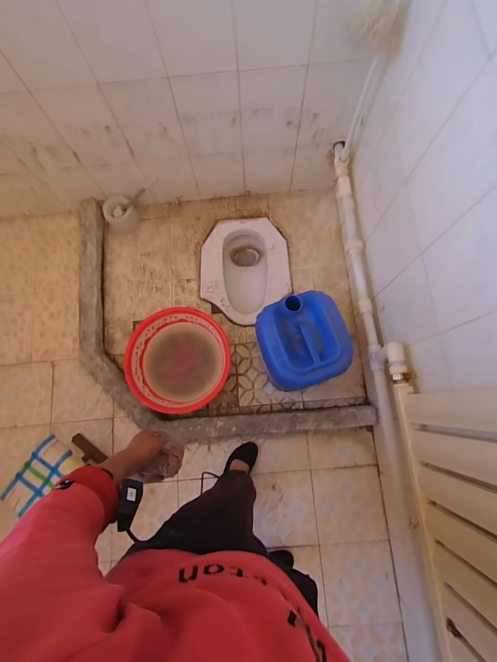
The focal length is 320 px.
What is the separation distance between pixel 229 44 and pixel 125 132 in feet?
1.430

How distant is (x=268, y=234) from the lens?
136.8 cm

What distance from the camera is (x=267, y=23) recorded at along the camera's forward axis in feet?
2.598

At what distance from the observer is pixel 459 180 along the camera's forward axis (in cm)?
62.1

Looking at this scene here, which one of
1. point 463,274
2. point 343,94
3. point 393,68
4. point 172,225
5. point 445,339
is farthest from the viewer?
point 172,225

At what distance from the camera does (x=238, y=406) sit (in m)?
1.232

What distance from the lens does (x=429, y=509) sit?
2.458 ft

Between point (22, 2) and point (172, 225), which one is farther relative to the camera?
point (172, 225)

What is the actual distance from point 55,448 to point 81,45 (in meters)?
1.132

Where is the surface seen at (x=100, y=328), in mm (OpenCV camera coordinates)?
(-581, -9, 1262)

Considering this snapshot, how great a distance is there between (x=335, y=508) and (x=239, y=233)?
1.131m

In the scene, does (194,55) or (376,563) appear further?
(376,563)

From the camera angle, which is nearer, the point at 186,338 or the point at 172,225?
the point at 186,338

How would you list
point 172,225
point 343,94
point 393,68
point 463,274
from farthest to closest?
point 172,225
point 343,94
point 393,68
point 463,274

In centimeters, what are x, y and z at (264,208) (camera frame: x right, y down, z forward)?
(7.0, -53.2, 139.4)

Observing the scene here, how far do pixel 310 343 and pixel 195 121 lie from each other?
2.647 feet

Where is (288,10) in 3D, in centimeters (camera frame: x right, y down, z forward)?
(9.7, -77.1, 77.1)

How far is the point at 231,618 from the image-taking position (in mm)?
253

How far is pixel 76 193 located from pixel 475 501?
1.614 metres

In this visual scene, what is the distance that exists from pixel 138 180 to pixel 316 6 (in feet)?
2.602

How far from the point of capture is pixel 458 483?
28.09 inches

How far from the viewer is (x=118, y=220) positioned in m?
1.347

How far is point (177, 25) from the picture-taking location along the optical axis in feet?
2.550
